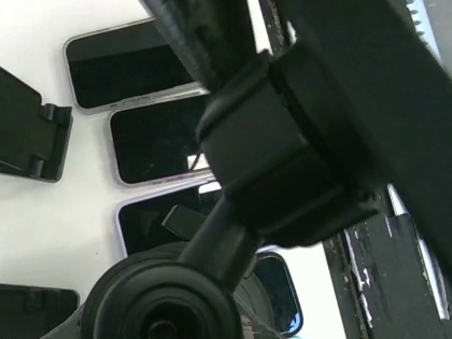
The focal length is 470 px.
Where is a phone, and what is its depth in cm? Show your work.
Pixel: (127, 70)
Edges: (123, 25), (138, 101)
Size in the image = √((138 - 123)² + (101 - 25)²) = 77 px
Actual size ≈ 7.6 cm
Depth = focal length × actual size / size in the image = 470 × 7.6 / 77 = 46.4 cm
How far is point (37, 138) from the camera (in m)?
0.40
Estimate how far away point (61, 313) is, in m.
0.41
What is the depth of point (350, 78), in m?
0.06
